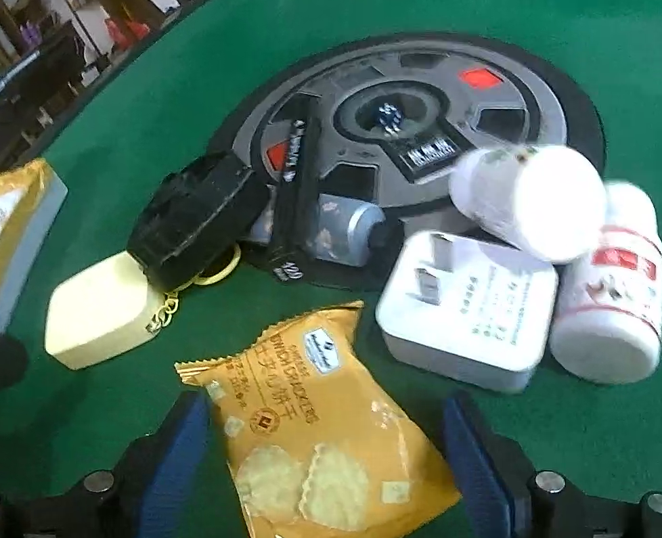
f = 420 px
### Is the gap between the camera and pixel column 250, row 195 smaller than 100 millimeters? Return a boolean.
false

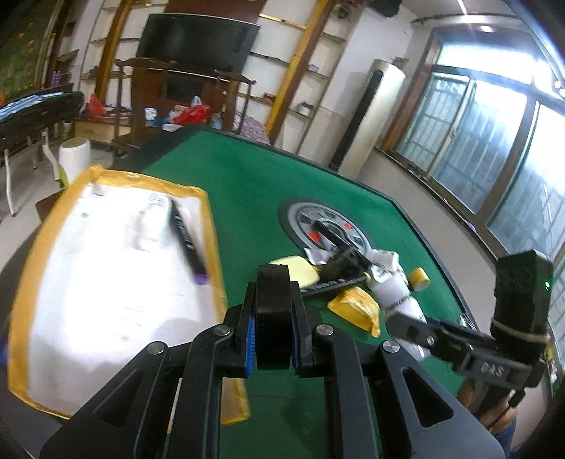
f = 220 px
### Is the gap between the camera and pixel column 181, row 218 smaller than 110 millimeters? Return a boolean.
false

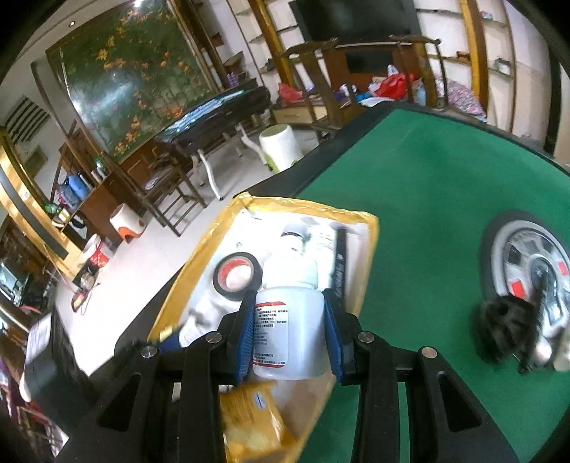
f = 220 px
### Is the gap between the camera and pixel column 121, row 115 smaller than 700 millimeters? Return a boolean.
false

